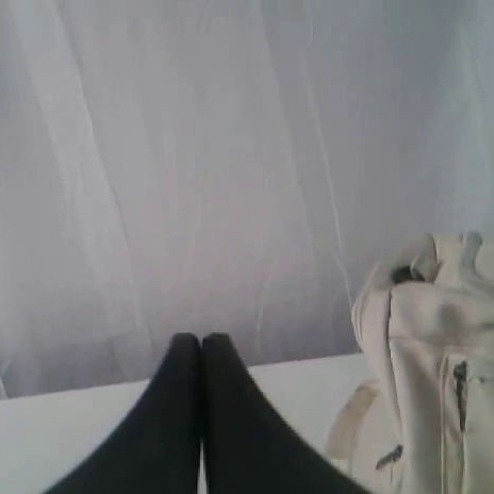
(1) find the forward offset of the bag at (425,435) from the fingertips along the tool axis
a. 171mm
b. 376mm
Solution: a.
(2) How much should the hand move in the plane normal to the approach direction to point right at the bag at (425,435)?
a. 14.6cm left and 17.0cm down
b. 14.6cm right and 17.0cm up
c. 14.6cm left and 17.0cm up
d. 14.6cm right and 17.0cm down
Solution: d.
